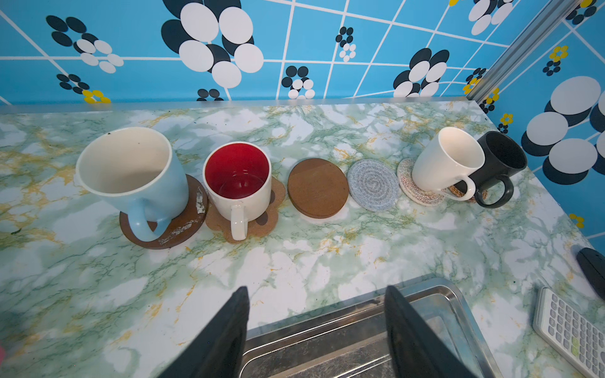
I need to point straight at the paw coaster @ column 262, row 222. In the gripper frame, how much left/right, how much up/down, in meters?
Shift 0.079 m left and 0.122 m down.
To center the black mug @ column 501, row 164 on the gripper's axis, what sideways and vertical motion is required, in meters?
Move 0.320 m right and 0.056 m down.
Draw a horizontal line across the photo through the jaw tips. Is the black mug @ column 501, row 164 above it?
Yes.
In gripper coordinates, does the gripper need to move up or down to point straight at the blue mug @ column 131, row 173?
Go down.
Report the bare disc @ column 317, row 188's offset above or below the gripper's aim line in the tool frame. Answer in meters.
Move 0.098 m down.
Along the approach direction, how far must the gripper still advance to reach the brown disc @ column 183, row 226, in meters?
0.184 m along the approach axis.
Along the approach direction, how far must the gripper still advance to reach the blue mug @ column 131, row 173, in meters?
0.184 m along the approach axis.
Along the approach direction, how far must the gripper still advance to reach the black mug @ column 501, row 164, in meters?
0.267 m along the approach axis.
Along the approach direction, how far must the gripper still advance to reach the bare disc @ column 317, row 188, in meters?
0.266 m along the approach axis.
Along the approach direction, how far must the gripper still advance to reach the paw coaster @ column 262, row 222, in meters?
0.205 m along the approach axis.
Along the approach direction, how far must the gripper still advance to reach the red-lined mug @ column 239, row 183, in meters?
0.244 m along the approach axis.
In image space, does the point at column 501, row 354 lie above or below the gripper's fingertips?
The point at column 501, row 354 appears below the gripper's fingertips in the frame.
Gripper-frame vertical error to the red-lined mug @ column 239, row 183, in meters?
Go 0.077 m down.
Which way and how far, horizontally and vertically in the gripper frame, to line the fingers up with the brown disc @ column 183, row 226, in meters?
Go 0.189 m left and 0.111 m down.
